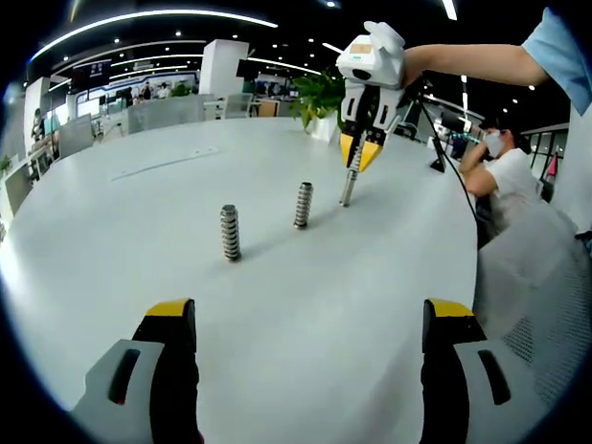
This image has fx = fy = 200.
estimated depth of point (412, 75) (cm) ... 18.0
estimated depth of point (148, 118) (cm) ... 71.2
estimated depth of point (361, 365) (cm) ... 11.7
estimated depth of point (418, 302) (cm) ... 16.6
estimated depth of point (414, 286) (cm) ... 18.4
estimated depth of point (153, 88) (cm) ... 358.4
